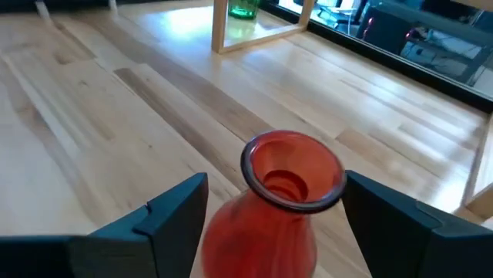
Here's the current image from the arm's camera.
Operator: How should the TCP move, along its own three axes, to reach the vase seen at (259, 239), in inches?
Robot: Left: 0.3 inches, down: 0.4 inches, back: 1.0 inches
